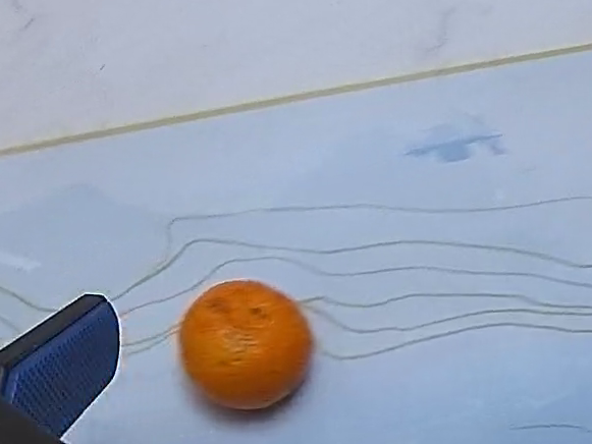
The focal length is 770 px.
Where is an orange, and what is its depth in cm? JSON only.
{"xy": [248, 343], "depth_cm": 19.3}
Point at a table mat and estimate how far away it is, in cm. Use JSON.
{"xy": [371, 154], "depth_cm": 28.4}
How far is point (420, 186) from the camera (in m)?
0.27
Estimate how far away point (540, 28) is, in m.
0.34
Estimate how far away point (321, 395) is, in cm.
21.3
